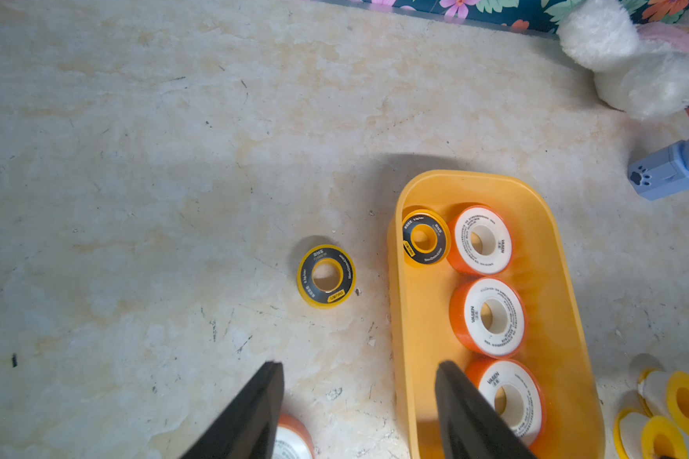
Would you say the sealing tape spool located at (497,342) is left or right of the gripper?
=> right
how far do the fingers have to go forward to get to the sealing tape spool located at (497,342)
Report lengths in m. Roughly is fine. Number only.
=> 0.11
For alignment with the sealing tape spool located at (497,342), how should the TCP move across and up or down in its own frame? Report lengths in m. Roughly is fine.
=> right: 0.12, down: 0.11
